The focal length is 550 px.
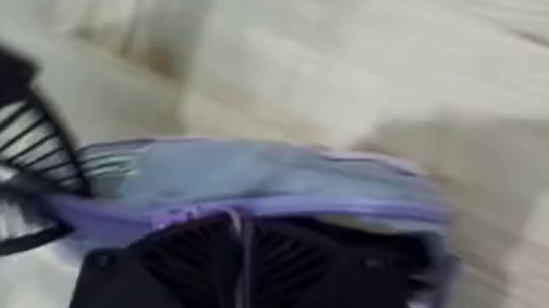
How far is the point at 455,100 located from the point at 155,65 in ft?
0.564

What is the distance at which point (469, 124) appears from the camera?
0.294 m

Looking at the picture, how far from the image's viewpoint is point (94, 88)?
0.341m

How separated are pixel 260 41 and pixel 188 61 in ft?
0.148

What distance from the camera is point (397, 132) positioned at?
30.1cm

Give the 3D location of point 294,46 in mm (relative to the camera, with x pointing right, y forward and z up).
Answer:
(10, 315, 61)

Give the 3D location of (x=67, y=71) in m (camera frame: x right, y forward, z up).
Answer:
(-0.132, 0.346, 0.053)

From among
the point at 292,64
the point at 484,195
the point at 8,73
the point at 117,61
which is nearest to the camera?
the point at 8,73

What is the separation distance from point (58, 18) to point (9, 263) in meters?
0.164

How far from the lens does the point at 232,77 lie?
322 millimetres

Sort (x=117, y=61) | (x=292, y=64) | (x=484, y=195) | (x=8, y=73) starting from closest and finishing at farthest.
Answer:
(x=8, y=73), (x=484, y=195), (x=292, y=64), (x=117, y=61)

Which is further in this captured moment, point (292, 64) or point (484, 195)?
point (292, 64)

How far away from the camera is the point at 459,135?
295 millimetres

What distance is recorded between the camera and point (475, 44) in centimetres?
29.4

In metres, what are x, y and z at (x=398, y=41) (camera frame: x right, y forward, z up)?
(0.065, 0.302, 0.060)

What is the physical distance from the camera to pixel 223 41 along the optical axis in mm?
324

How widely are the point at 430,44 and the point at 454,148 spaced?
0.056m

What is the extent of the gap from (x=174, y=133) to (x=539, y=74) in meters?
0.198

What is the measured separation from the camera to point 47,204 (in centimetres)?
22.1

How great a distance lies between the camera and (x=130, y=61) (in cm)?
33.6

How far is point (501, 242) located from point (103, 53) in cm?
25.2

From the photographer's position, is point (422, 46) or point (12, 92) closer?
point (12, 92)

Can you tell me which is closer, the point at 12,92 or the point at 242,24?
the point at 12,92
